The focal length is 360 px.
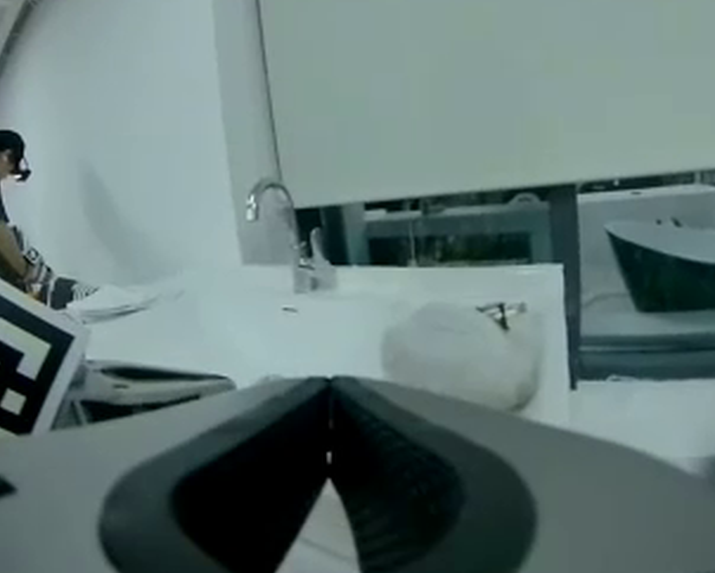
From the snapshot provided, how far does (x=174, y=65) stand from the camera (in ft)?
2.835

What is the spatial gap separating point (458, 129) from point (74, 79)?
176.2 cm

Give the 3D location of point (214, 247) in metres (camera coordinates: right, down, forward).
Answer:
(-0.415, -0.102, 0.990)

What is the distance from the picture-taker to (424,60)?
0.708 metres

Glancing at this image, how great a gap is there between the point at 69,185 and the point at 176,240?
1010 millimetres

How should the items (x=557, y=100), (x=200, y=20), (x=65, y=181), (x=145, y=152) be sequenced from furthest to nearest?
(x=65, y=181) → (x=145, y=152) → (x=200, y=20) → (x=557, y=100)

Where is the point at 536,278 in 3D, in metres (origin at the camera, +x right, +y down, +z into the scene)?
(0.303, -0.005, 0.586)

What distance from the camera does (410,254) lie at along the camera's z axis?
4.971ft

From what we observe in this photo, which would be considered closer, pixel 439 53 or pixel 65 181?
pixel 439 53

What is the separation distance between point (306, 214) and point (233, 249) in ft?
0.958

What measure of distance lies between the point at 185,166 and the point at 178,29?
0.434 meters

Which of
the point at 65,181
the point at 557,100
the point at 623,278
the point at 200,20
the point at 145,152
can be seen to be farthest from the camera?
the point at 65,181

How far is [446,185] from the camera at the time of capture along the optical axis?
79.5 cm

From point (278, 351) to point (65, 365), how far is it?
579 millimetres

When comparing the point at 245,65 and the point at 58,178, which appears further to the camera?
the point at 58,178

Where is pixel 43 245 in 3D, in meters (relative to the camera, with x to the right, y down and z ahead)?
(-2.091, -0.161, 1.916)

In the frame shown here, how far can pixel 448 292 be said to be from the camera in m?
0.643

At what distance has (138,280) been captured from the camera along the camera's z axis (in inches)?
50.24

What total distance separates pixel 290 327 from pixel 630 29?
92.3cm

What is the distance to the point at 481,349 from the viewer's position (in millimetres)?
375

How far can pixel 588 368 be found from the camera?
0.911 m

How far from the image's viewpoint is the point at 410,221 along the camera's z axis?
148.6cm

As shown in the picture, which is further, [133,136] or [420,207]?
[420,207]
